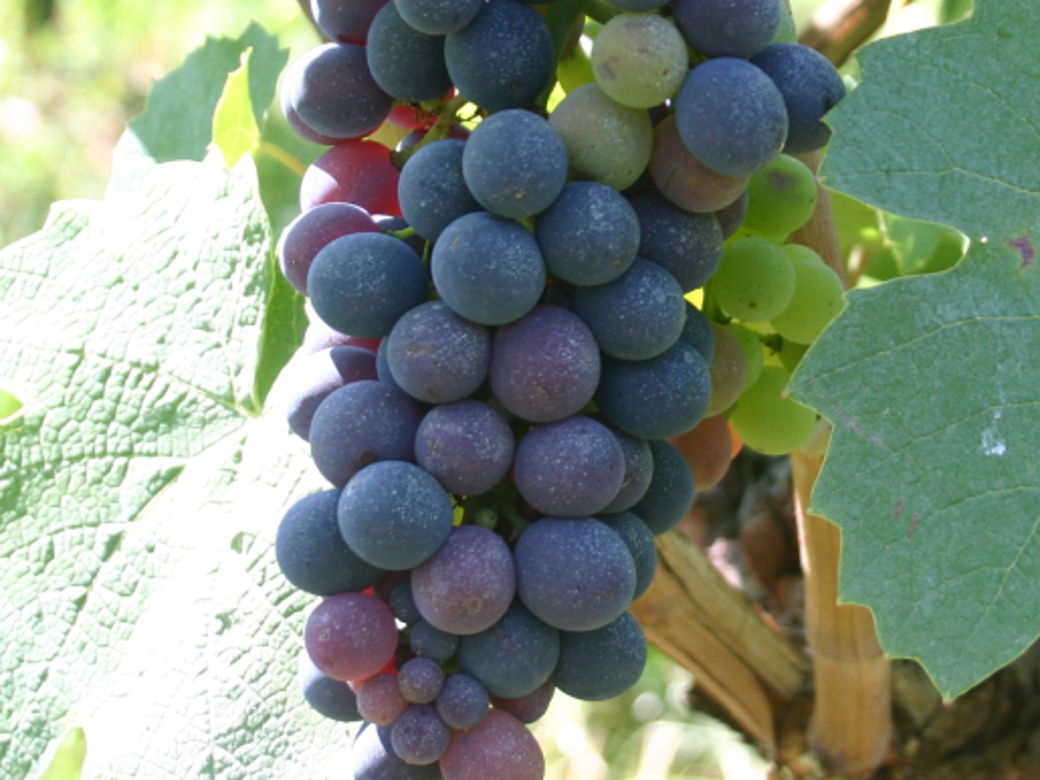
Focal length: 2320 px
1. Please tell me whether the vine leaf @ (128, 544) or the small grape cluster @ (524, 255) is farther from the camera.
the vine leaf
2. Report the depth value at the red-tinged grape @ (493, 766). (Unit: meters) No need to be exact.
0.30 meters
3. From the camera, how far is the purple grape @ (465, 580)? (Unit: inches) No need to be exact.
12 inches
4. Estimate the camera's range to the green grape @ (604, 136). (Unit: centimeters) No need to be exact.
31 centimeters
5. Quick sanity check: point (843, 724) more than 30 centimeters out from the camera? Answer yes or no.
yes
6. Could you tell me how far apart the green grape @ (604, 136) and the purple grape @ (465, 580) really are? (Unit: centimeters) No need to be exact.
6 centimeters
